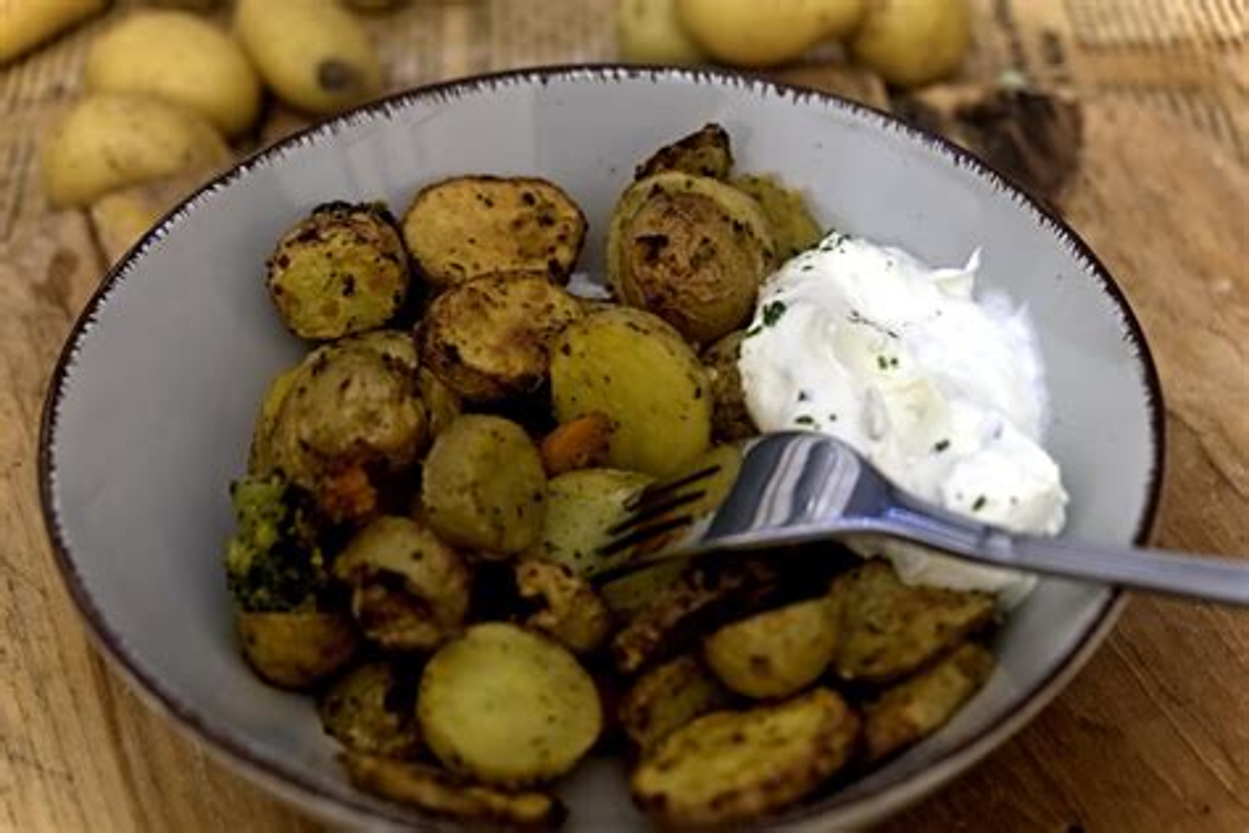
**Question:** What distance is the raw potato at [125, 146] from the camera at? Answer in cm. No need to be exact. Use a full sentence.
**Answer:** The raw potato at [125, 146] is at a depth of 71cm.

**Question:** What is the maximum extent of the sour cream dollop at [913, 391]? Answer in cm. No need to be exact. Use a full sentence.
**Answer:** In real life, the sour cream dollop at [913, 391] is about 8cm long.

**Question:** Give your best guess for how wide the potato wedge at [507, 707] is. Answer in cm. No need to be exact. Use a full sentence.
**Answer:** The width across the potato wedge at [507, 707] works out to 3cm.

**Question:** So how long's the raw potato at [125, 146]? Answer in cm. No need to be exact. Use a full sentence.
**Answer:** Along its longest axis, the raw potato at [125, 146] measures 5cm.

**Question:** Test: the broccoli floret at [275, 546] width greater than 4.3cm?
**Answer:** No.

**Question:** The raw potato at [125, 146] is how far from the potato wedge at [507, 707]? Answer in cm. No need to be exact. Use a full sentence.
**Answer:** The vector from the potato wedge at [507, 707] to the raw potato at [125, 146] has a length of 27cm.

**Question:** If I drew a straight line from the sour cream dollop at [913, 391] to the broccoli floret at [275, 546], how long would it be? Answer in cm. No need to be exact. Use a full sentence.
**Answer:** The Euclidean distance from the sour cream dollop at [913, 391] to the broccoli floret at [275, 546] measures 13cm.

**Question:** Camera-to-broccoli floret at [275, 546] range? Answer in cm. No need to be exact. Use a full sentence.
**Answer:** The camera sees the broccoli floret at [275, 546] at a depth of 53cm.

